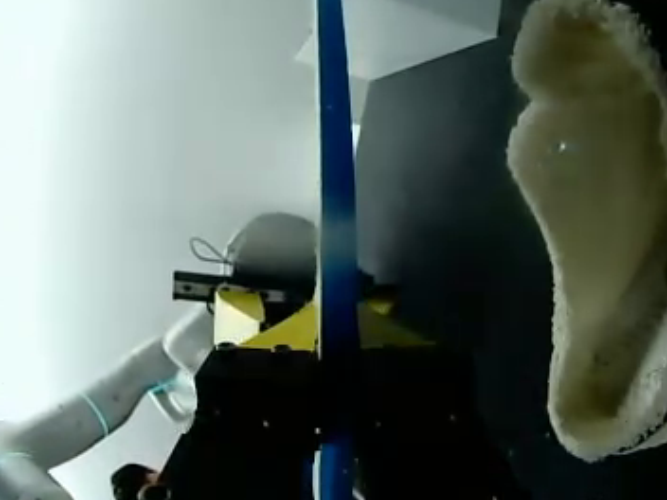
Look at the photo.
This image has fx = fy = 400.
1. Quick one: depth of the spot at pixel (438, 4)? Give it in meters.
0.27
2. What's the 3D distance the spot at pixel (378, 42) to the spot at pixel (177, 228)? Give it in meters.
1.30
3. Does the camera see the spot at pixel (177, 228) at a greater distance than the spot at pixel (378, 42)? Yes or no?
Yes
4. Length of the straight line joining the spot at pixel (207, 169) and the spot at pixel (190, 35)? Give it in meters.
0.52
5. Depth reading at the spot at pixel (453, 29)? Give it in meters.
0.30
